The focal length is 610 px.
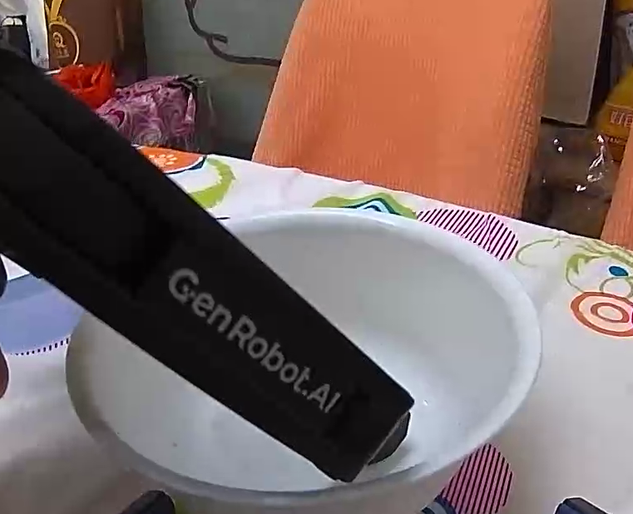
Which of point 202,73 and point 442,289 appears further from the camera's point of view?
point 202,73

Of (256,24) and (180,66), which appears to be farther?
(180,66)

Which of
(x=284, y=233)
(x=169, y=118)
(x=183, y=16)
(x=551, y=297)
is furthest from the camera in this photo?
(x=183, y=16)

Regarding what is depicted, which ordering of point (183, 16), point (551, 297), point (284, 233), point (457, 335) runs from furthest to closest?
point (183, 16), point (551, 297), point (284, 233), point (457, 335)

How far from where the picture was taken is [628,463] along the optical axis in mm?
160

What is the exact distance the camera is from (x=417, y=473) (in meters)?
0.101

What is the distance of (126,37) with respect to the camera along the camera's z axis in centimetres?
155.9

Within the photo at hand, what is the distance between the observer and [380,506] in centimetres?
10.6

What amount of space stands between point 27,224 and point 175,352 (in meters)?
0.027

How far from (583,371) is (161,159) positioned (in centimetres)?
28.8

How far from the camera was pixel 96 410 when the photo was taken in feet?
0.432

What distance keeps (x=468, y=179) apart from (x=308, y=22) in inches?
12.24

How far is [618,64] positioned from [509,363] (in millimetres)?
932

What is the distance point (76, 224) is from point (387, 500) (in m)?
0.071

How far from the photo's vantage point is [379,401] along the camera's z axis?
98mm

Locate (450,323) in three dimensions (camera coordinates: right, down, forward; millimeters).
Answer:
(38, 18, 171)

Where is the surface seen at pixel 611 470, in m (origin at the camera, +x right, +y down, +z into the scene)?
(0.085, 0.060, 0.158)

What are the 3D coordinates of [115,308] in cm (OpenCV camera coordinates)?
(-2.6, 0.6, 7.6)

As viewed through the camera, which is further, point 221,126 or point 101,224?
point 221,126

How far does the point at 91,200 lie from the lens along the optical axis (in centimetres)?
7.1

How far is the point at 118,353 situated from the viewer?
0.159 m

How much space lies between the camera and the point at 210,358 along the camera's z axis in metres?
0.083

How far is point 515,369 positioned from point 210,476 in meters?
0.089
